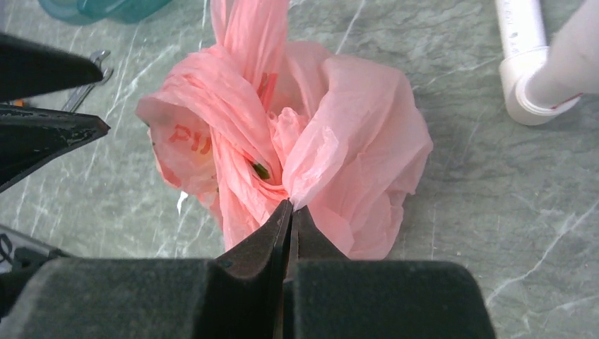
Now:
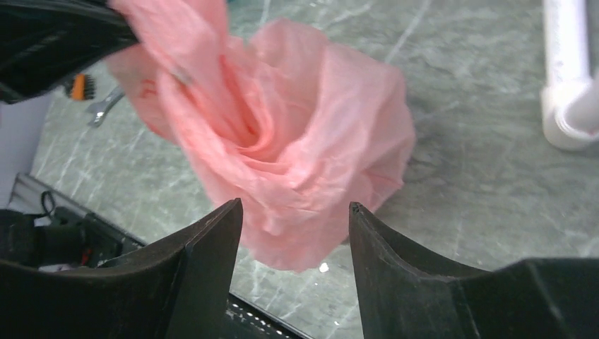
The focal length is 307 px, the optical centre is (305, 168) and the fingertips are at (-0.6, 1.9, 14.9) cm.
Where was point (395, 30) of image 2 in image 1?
[342, 16]
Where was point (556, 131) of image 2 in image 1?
[517, 108]
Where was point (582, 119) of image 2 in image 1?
[542, 93]
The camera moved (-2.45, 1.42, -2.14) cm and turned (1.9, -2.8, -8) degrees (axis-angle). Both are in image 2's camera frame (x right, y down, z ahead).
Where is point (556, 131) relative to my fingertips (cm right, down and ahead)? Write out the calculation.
Match in image 1: (517, 108)
Lens distortion: small
Without the rotation = (517, 108) rotated by (-1.9, 2.8, 8) degrees = (545, 149)
Disparity in y = 149 − 131 = 18 px
Pixels from centre = 149 − 168 = -19 px
Depth = (focal length × move down − pixels from centre × move ahead) / disparity = (307 × 1.42 − (-19) × (-2.14)) / 18 = (435.94 − 40.66) / 18 = 395.28 / 18 = 22.0 cm
Right of the camera ≈ 18.3 cm
Down from the camera ≈ -2.6 cm
From the fingertips = (right, down, depth) − fingertips = (18.3, -2.6, 22.0) − (-0.6, 1.9, 14.9) = (18.9, -4.5, 7.1) cm
Between the fingers? no
